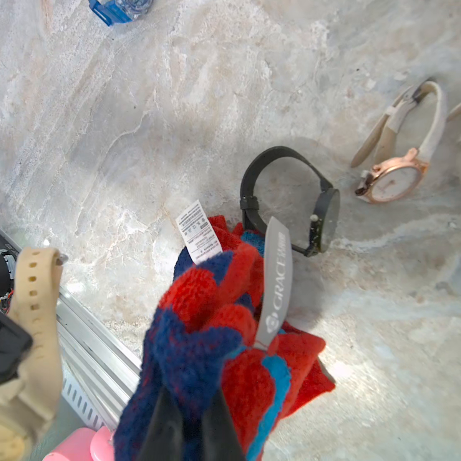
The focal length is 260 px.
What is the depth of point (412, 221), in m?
0.166
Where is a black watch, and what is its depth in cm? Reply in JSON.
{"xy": [324, 219], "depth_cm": 15.5}
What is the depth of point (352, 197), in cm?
18.1
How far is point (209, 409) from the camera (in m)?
0.070
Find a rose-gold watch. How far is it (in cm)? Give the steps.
Position in the image: (393, 176)
Edges: (375, 125), (429, 161)
Size in pixels = √((429 − 375)² + (161 − 125)²) = 65 px
Actual size ≈ 3.7 cm
Depth = focal length × actual size / size in pixels = 260 × 3.7 / 65 = 14.8 cm
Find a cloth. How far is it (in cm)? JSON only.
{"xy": [201, 354], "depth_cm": 7.4}
